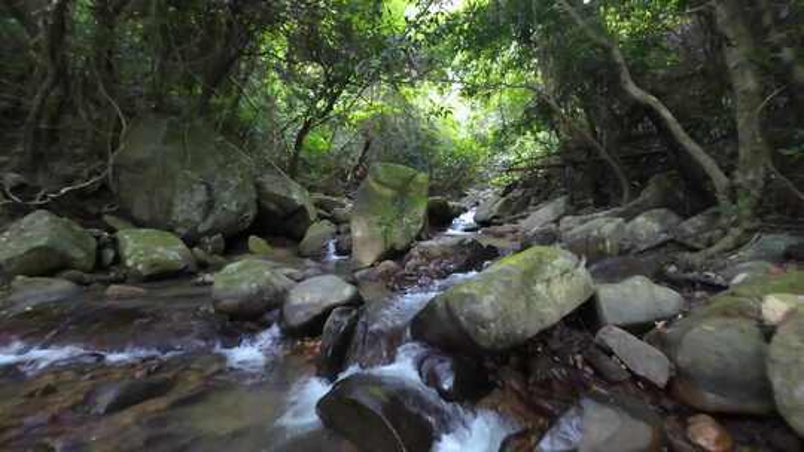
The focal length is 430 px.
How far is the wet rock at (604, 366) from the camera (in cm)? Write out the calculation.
Edges: (586, 349), (625, 381)
Physical size ≈ 29.8 cm
Size in pixels = √((625 - 586)² + (381 - 349)²) = 50 px
Depth = focal length · physical size / size in pixels = 430 · 29.8 / 50 = 256.3 cm
